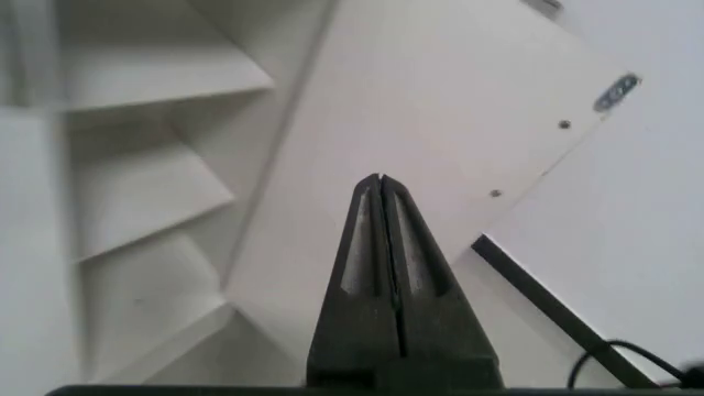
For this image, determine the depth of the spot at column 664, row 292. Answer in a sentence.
The estimated depth of the spot at column 664, row 292 from the camera is 85.6 cm.
